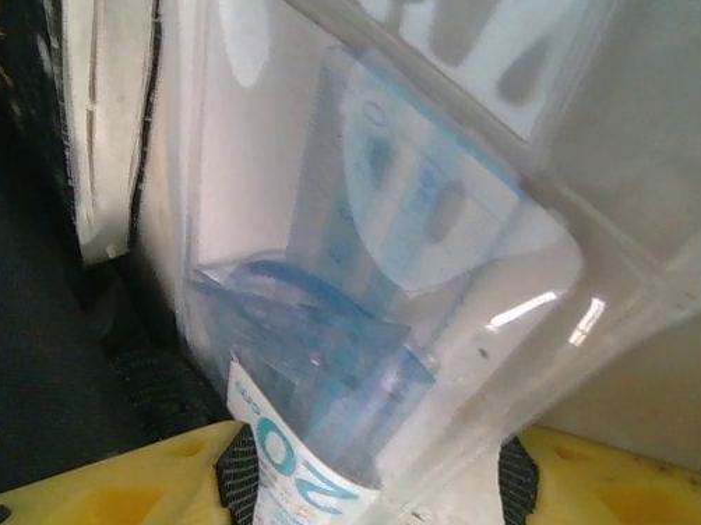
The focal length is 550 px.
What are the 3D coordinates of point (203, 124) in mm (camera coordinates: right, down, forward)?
(-29, -27, 108)

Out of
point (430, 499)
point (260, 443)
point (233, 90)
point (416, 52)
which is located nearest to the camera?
point (416, 52)

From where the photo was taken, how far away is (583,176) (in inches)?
2.27

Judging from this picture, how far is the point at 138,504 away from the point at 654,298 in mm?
68

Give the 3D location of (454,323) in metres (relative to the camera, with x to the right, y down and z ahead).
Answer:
(0.016, 0.009, 0.085)

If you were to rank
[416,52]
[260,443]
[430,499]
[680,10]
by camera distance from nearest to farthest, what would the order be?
1. [680,10]
2. [416,52]
3. [430,499]
4. [260,443]

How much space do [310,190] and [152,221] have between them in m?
0.076

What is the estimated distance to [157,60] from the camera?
10.8cm

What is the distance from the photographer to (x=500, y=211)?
0.068 metres

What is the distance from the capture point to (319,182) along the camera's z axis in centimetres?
9.1

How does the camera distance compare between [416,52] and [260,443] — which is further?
[260,443]

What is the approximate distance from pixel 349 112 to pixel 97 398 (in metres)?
0.121

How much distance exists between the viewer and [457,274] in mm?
79

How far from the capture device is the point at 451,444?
10.0cm

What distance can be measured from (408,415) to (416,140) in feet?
0.175

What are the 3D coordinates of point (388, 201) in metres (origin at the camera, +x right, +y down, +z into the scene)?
(0.006, -0.009, 0.082)

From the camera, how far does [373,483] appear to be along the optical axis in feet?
0.398

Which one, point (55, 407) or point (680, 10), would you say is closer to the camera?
point (680, 10)

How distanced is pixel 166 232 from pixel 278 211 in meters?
0.057

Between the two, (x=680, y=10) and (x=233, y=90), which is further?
(x=233, y=90)

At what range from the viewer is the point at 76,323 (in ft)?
0.498

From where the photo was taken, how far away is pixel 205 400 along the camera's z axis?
0.173 metres

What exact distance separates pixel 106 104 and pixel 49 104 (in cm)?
1.1
